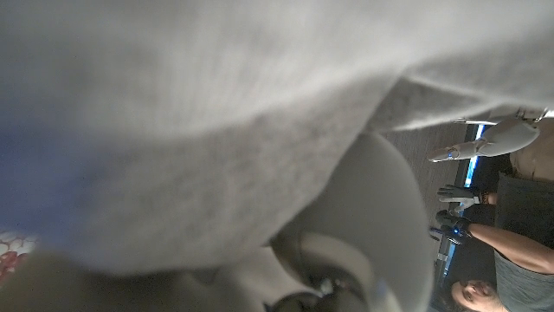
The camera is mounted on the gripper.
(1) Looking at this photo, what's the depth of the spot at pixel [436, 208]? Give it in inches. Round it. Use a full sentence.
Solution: The camera is separated from the spot at pixel [436, 208] by 65 inches.
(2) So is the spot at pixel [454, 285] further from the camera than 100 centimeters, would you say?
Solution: yes
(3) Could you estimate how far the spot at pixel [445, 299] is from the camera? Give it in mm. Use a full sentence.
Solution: Looking through the camera, the spot at pixel [445, 299] is about 1462 millimeters away.
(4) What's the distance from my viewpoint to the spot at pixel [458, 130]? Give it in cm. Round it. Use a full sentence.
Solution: The spot at pixel [458, 130] lies at roughly 153 centimeters from the camera.
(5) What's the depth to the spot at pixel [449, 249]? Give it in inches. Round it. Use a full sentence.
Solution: In this image, the depth of the spot at pixel [449, 249] is roughly 62 inches.
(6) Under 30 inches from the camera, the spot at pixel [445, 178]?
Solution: no
